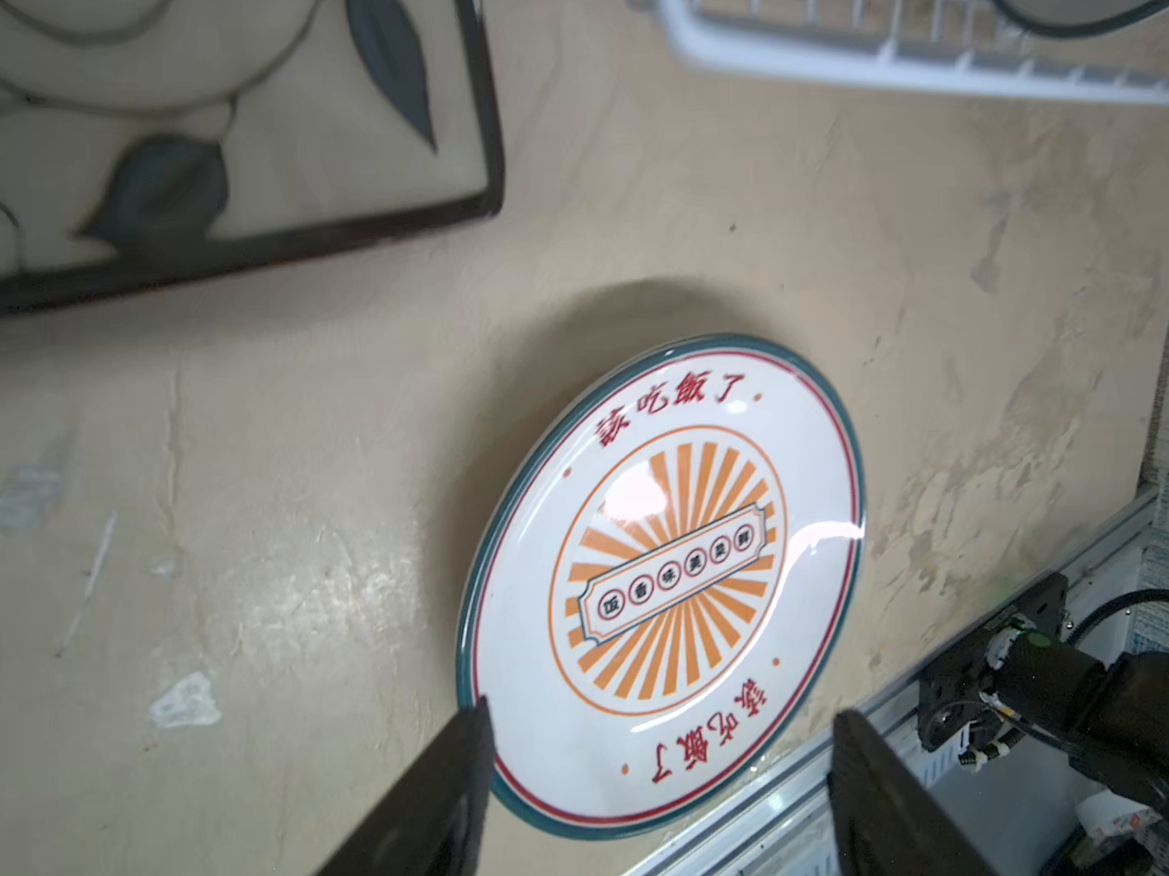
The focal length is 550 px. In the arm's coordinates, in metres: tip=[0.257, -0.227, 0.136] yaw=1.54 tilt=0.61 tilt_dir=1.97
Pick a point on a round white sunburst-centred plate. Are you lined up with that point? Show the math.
Round white sunburst-centred plate: pixel (661, 581)
Where the gripper would land, going straight down: (502, 536)
Error right in the image ≈ 0.068 m
Error up in the image ≈ -0.041 m
Image right, in the arm's axes = (cos(yaw), sin(yaw)) = (cos(1.54), sin(1.54)) = (0.031, 1.000)
Image up, in the arm's axes = (-sin(yaw), cos(yaw)) = (-1.000, 0.031)
Move = error right × image right + error up × image up = 0.068 × (0.031, 1.000) + (-0.041) × (-1.000, 0.031) = (0.043, 0.067) m
Goal = tip + move = (0.257, -0.227) + (0.043, 0.067) = (0.300, -0.160) m
Distance to move = √(0.043² + 0.067²) = 0.080 m
Lined up (within 0.02 m)? 0.080 ≥ 0.02, so no
